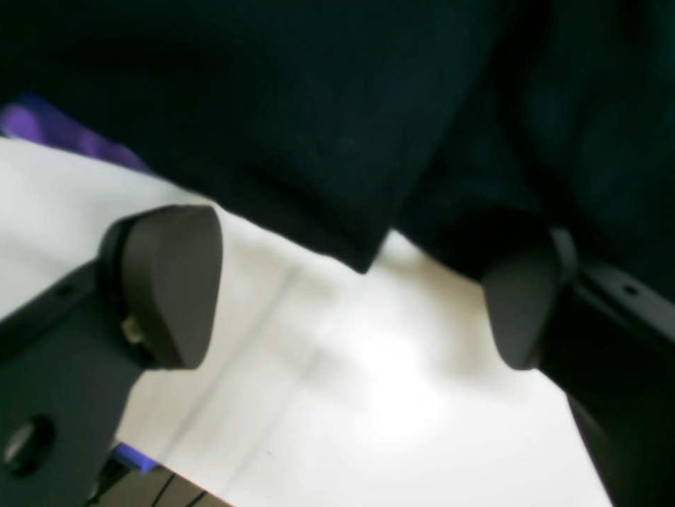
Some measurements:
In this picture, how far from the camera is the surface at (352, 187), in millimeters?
118 mm

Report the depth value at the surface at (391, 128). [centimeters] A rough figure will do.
11 cm

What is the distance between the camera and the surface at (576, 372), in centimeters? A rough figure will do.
7 cm

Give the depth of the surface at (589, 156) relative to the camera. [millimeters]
102 mm

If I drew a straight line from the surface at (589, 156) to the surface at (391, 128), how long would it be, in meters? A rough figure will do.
0.05 m

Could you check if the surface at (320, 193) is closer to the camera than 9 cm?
No

